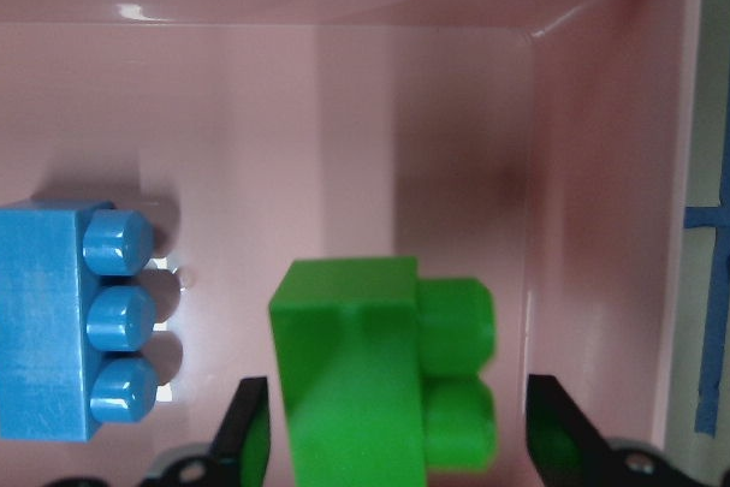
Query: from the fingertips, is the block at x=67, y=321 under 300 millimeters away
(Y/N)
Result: Y
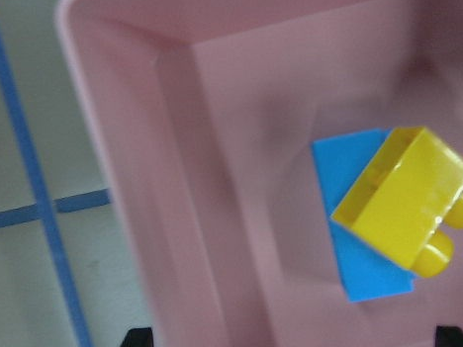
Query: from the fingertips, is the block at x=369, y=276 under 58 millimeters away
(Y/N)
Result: N
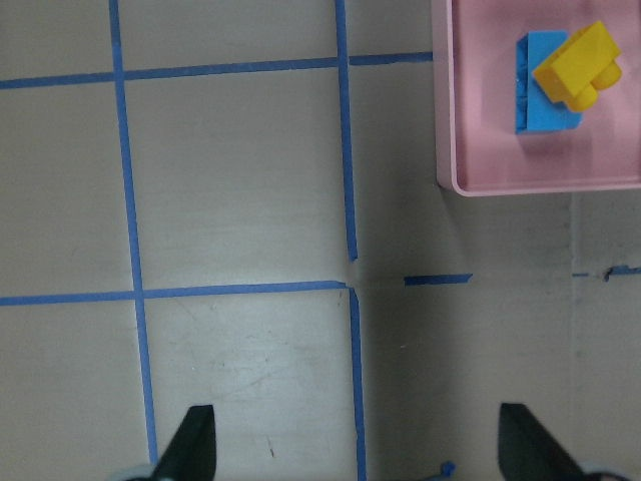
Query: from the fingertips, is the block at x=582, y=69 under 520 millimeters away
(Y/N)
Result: Y
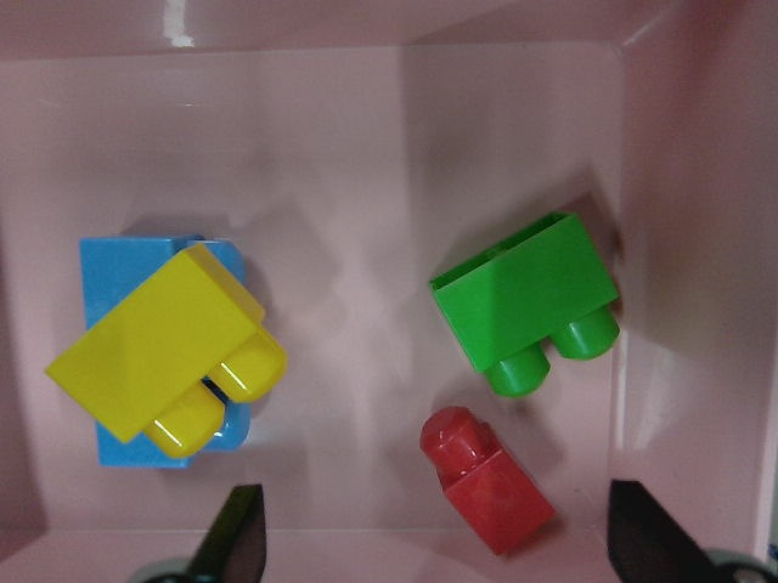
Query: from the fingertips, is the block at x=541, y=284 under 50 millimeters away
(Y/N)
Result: N
